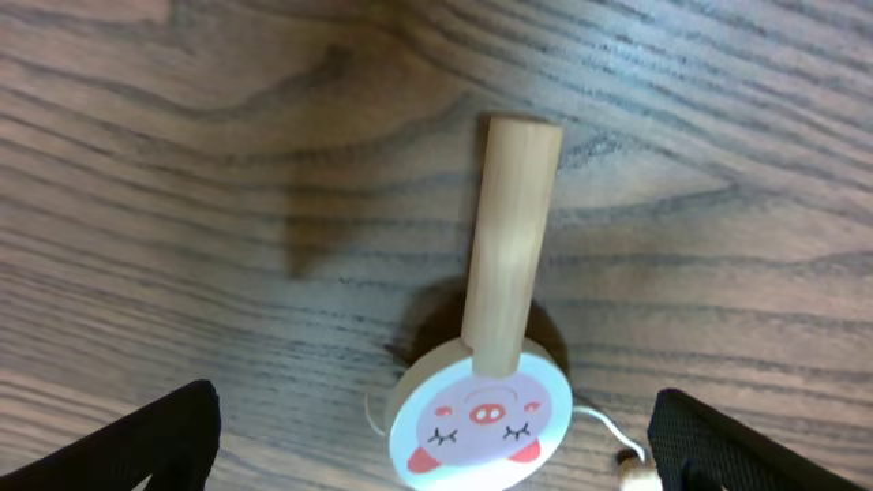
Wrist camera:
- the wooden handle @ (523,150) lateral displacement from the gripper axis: 1.9cm to the right.
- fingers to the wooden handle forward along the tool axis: 2.2cm.
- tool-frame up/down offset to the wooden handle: 4.9cm up.
